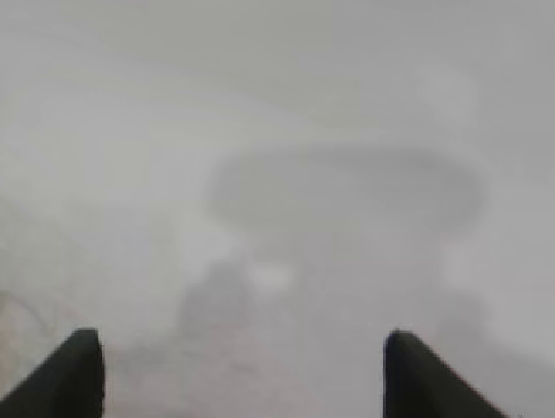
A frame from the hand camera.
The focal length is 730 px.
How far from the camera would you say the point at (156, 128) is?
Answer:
9.6 inches.
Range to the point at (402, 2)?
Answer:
9.4 inches.
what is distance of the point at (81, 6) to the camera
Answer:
9.8 inches.
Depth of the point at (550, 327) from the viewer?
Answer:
8.9 inches.
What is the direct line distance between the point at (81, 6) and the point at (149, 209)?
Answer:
3.0 inches.
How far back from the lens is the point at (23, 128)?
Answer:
9.7 inches.
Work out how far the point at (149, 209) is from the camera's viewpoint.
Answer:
9.5 inches.
